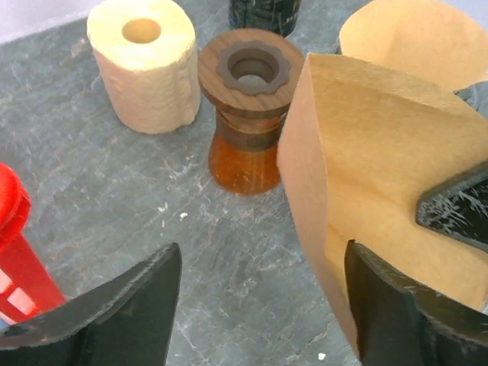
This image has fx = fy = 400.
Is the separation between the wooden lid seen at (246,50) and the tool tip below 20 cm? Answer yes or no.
no

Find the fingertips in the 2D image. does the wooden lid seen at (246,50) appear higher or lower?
In the 2D image, the wooden lid seen at (246,50) appears higher than the fingertips.

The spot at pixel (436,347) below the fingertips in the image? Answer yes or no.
Yes.

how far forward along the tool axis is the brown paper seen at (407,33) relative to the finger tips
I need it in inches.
About 8.4 in.

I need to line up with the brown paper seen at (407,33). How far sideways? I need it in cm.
11.0 cm to the right or so.

